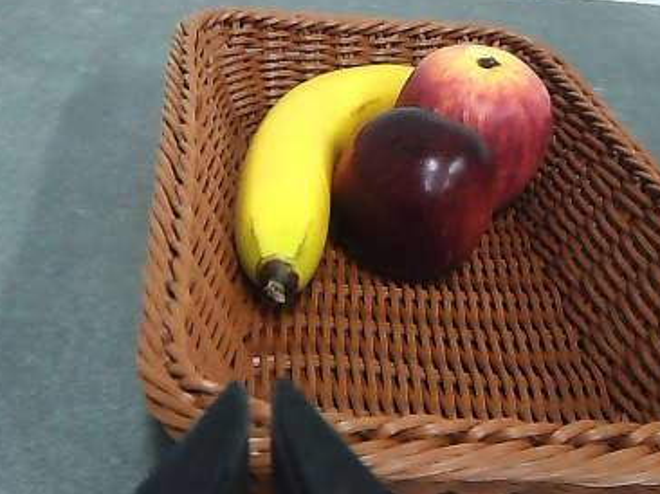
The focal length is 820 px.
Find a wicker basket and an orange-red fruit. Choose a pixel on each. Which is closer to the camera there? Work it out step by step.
Wicker basket: at (211, 224), depth ≈ 29.3 cm
Orange-red fruit: at (482, 101), depth ≈ 33.8 cm
Comparison: 29.3 < 33.8
Closer to the camera: wicker basket
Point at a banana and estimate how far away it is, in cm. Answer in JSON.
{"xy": [300, 163], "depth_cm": 32.1}
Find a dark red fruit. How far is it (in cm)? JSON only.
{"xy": [413, 190], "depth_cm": 30.0}
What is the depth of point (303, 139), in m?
0.34
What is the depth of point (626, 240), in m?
0.31
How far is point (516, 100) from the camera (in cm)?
34.2
